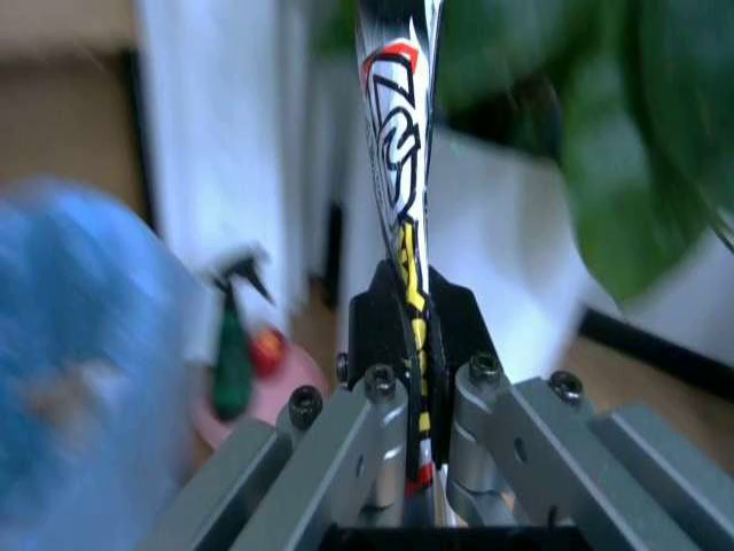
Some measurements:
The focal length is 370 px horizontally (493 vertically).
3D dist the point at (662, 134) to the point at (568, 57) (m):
0.079
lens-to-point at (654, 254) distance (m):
0.289
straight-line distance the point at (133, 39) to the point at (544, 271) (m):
0.607
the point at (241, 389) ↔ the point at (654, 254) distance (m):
0.543
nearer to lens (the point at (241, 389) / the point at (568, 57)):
point at (568, 57)
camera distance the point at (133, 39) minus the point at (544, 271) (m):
0.133
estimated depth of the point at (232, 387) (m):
0.580
